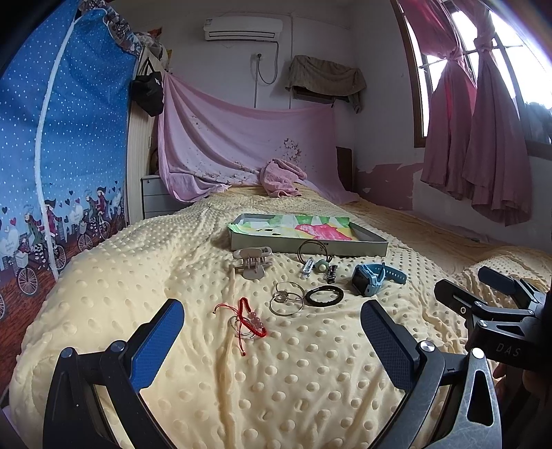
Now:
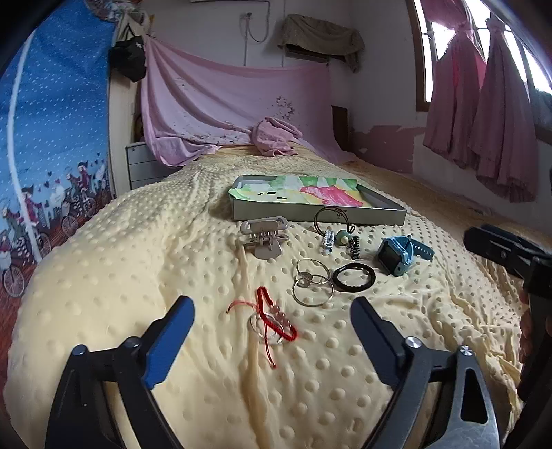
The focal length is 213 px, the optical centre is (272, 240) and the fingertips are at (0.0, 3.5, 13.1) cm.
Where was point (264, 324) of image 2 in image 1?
[241, 324]
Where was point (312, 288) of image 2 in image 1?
[286, 303]
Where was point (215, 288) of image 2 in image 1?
[207, 295]
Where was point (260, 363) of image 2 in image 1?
[233, 350]
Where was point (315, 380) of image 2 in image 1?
[274, 366]
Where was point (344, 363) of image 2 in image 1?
[301, 357]
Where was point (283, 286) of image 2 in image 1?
[262, 299]
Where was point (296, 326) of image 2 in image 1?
[267, 328]
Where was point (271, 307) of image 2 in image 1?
[249, 313]
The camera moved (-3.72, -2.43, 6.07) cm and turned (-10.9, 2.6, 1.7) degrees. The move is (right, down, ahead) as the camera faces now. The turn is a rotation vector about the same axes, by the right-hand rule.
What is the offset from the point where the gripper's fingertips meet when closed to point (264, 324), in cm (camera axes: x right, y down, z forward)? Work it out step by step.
Same point in image 1: (241, 324)
Lens distortion: small
Without the rotation = (241, 324) rotated by (10.9, -2.6, -1.7) degrees = (235, 281)
Shift in y = 281 - 324 = -43 px
Pixels from centre = 281 - 240 = 41 px
Depth = (focal length * move down - pixels from centre * move ahead) / shift = (213 * (-2.43) - 41 * 6.07) / (-43) = (-517.59 - 248.87) / (-43) = -766.46 / (-43) = 17.8 cm
Right of the camera: about -0.7 cm
Down from the camera: about 7.4 cm
From the fingertips = (right, down, depth) - fingertips = (-0.7, 7.4, 17.8) - (0.0, 3.5, 13.1) = (-0.7, 3.9, 4.7) cm
Is that point where the fingertips would close? no
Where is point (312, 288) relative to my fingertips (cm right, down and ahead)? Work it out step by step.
Same point in image 1: (286, 303)
Lens distortion: small
Without the rotation = (286, 303) rotated by (10.9, -2.6, -1.7) degrees = (277, 260)
Shift in x = 277 - 312 = -35 px
Pixels from centre = 277 - 272 = 5 px
Depth = (focal length * move right - pixels from centre * move ahead) / shift = (213 * (-3.72) - 5 * 6.07) / (-35) = (-792.36 - 30.35) / (-35) = -822.71 / (-35) = 23.5 cm
Right of the camera = (x - centre x) * depth / focal length = (312 - 272) * 23.5 / 213 = 4.4 cm
Down from the camera = (y - centre y) * depth / focal length = (288 - 240) * 23.5 / 213 = 5.3 cm
From the fingertips = (right, down, depth) - fingertips = (4.4, 5.3, 23.5) - (0.0, 3.5, 13.1) = (4.4, 1.8, 10.4) cm
Is that point where the fingertips would close? no
